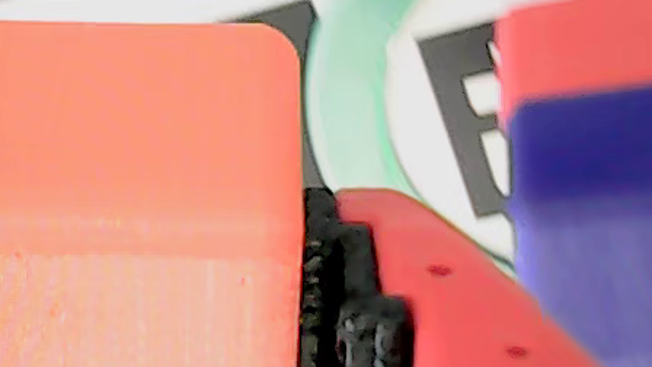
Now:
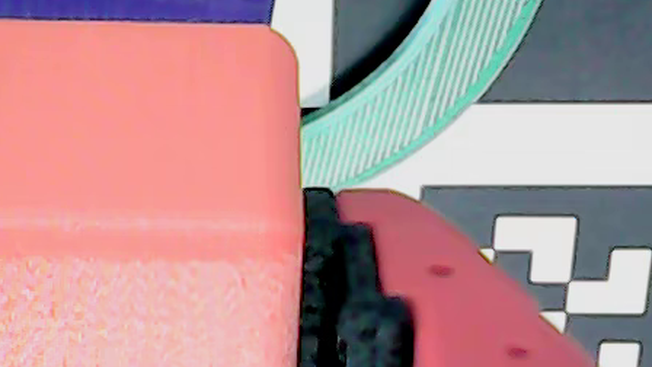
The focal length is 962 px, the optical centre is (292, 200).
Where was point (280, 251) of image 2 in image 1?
moved
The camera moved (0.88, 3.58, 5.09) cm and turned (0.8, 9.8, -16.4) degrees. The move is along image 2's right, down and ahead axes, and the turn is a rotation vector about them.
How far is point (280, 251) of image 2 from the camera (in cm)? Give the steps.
In image 1: it moved, so can't triangulate
Estimated depth ≈ 10.4 cm
